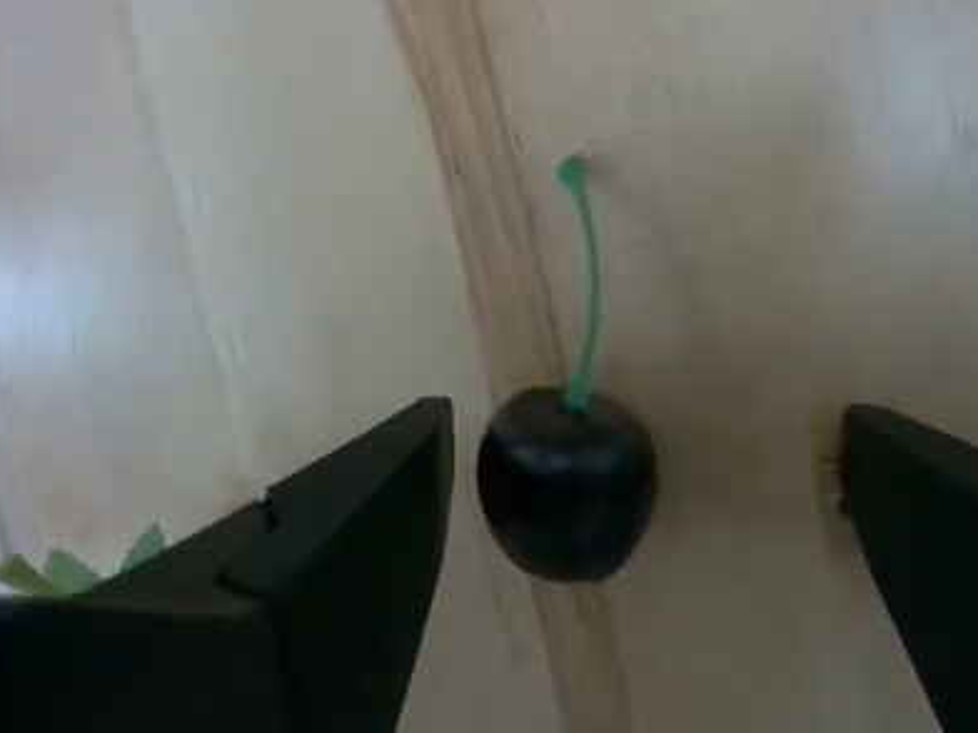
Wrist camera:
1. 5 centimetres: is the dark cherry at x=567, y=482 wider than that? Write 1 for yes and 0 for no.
0
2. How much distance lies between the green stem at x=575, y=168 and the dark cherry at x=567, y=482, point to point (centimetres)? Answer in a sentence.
In the real scene, the green stem at x=575, y=168 and the dark cherry at x=567, y=482 are separated by 4.2 centimetres, point to point.
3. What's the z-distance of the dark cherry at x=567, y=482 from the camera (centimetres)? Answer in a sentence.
The camera is separated from the dark cherry at x=567, y=482 by 10.7 centimetres.
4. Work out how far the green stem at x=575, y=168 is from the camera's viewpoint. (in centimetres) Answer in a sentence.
The depth of the green stem at x=575, y=168 is 11.1 centimetres.
